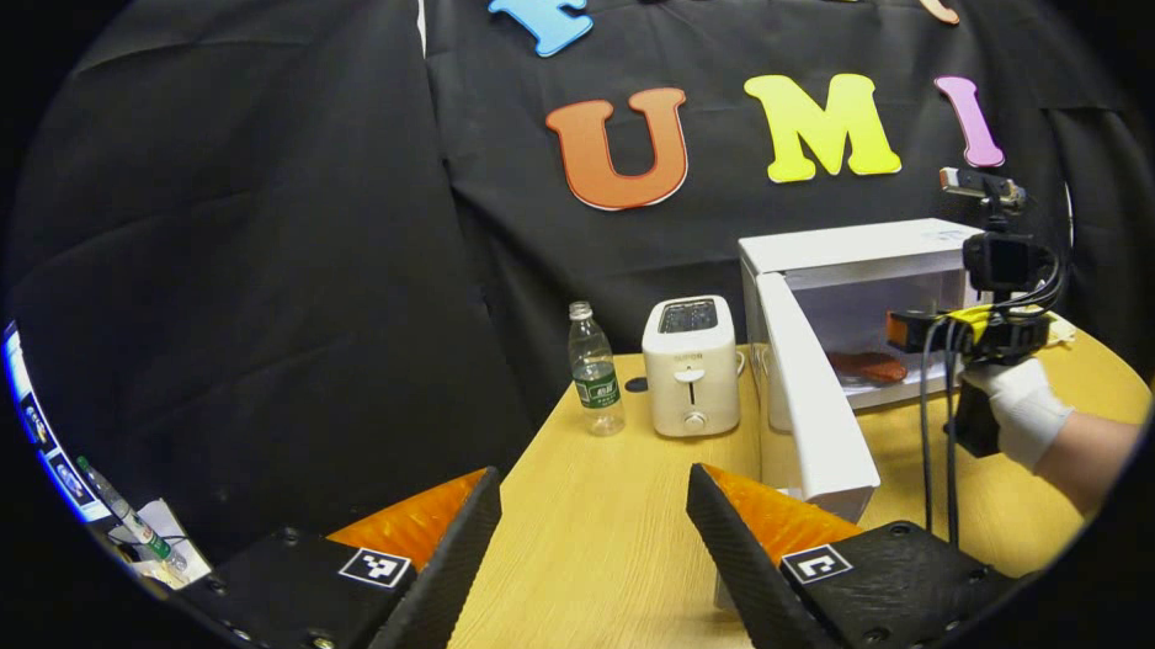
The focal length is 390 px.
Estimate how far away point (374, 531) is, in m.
0.082
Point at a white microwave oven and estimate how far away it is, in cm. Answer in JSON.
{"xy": [862, 249], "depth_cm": 41.3}
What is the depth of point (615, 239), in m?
0.831
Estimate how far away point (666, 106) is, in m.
0.754
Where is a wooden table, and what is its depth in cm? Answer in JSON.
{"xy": [606, 591], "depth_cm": 25.9}
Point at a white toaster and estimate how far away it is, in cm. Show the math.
Position in the image: (691, 366)
Endpoints: (646, 373), (740, 361)
Apparent size = sqrt((740 - 646)**2 + (373 - 361)**2) = 95 px
Actual size ~ 12.0 cm
Depth = focal length * actual size / apparent size = 390 * 12.0 / 95 = 49.3 cm
